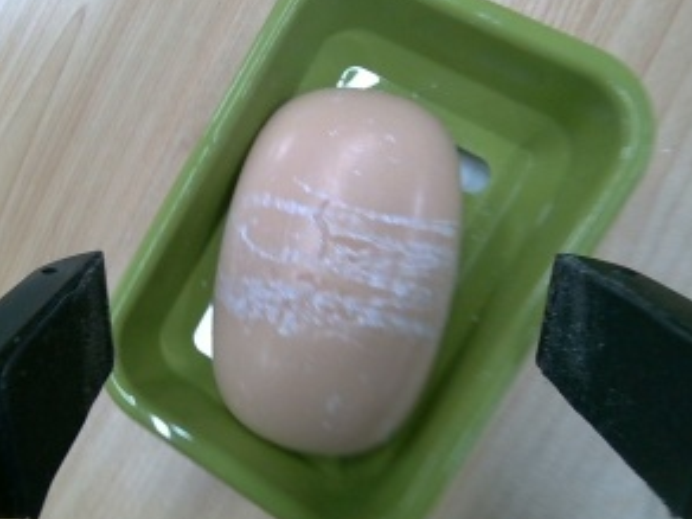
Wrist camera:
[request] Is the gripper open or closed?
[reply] The gripper is open.
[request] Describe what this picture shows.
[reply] A smooth, pinkish-beige bar that looks like soap, with white scuff marks across it, sits in a green dish on a light wooden surface between two dark gripper fingers.
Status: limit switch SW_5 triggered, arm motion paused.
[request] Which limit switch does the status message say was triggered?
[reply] The limit switch that was triggered is SW_5.
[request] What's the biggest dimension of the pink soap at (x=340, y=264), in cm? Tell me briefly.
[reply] 8.7 centimeters end to end.
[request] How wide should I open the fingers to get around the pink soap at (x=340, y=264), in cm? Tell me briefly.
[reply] Close to 5.5 centimeters.
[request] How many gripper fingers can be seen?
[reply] Two fingers
